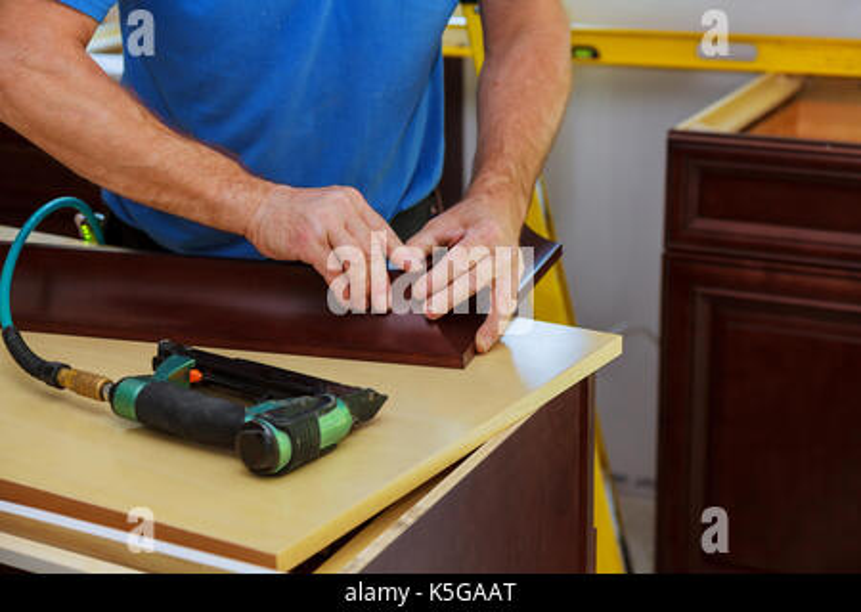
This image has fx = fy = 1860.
The estimated width of the brass hose fitting near (85, 383) is two centimetres.
The brass hose fitting near (85, 383) has a depth from the camera of one hundred fifty-nine centimetres.
